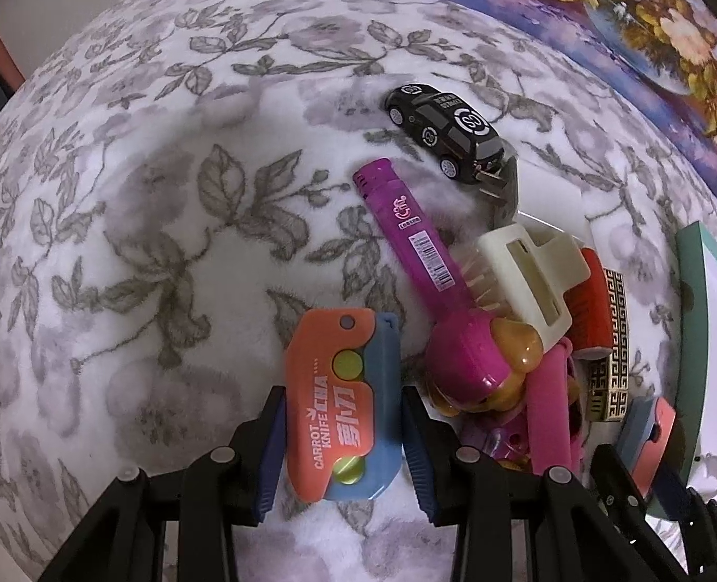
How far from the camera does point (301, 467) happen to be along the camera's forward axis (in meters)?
0.092

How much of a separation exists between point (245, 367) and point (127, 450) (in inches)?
2.95

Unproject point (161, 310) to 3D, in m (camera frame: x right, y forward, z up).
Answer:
(-0.089, 0.125, -0.008)

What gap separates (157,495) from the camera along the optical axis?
0.055 metres

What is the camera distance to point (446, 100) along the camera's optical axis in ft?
0.457

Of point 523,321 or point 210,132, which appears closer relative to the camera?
point 523,321

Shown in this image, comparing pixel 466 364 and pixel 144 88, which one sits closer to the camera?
pixel 466 364

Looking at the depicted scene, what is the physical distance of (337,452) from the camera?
0.094 m

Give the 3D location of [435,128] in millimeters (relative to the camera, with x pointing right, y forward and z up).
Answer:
(39, 144, 83)

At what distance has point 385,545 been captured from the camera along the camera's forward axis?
0.344ft

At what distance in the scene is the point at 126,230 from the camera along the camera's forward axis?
0.441 feet

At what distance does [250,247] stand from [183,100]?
0.132 m

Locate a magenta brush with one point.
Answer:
(424, 273)

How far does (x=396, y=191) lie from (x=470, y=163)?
4.2 centimetres

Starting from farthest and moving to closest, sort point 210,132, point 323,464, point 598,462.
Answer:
1. point 210,132
2. point 598,462
3. point 323,464

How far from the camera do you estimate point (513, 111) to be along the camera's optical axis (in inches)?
6.70

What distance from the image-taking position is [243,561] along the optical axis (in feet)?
0.316

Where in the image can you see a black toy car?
(447,128)

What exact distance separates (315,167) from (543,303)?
4.80 inches
